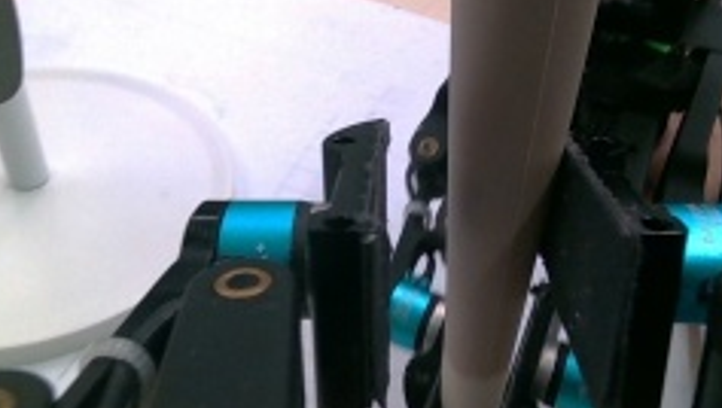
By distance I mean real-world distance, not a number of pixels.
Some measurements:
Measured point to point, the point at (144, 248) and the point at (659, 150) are 24.8 cm apart.
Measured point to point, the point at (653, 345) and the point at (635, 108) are 10.9 cm apart.
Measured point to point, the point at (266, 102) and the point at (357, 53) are 9.9 cm apart.
